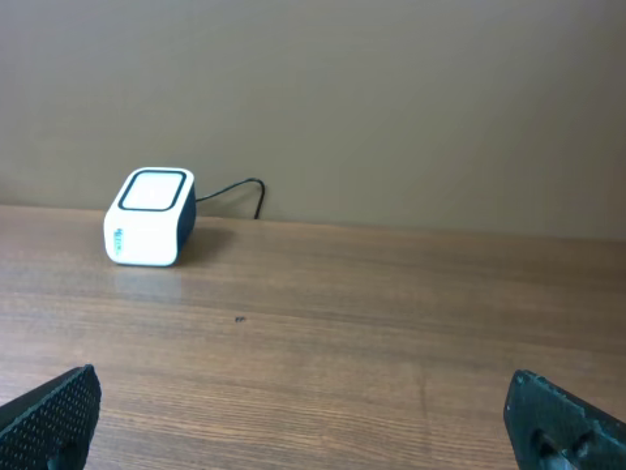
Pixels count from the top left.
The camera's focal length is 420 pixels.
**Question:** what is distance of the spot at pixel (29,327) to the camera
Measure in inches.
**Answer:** approx. 15.7 inches

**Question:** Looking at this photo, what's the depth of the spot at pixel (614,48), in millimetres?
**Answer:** approx. 506 millimetres

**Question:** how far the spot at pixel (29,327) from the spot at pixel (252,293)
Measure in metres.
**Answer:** approx. 0.218 metres

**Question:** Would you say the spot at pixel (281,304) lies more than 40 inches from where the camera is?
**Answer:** nope

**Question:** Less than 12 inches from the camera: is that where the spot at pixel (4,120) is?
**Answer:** nope

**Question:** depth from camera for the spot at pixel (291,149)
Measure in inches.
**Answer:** approx. 23.4 inches

